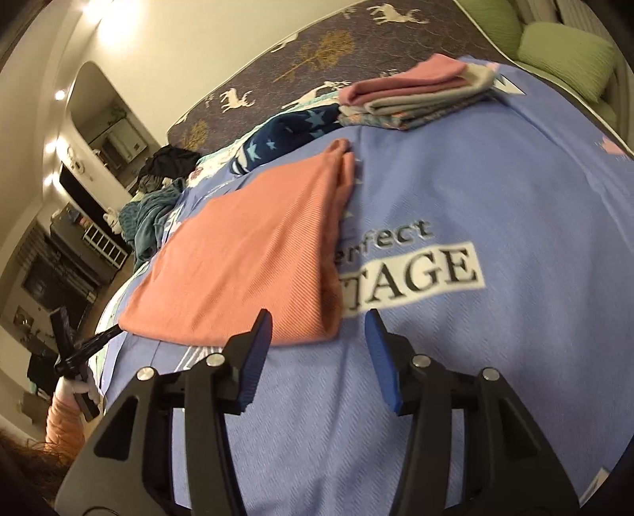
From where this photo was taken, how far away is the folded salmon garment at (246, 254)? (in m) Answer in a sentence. The estimated depth of the folded salmon garment at (246, 254) from the camera is 0.230 m.
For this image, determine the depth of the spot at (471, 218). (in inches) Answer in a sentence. The distance between the lens and the spot at (471, 218) is 5.9 in.
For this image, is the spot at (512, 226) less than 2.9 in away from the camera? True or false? False.
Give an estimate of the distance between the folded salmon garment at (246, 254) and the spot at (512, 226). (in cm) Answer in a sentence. The distance separating the folded salmon garment at (246, 254) and the spot at (512, 226) is roughly 22.9 cm.
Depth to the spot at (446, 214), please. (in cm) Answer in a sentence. In camera coordinates, the spot at (446, 214) has a depth of 16.2 cm.
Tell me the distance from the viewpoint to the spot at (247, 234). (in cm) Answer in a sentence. Seen from the camera, the spot at (247, 234) lies at a depth of 25.7 cm.
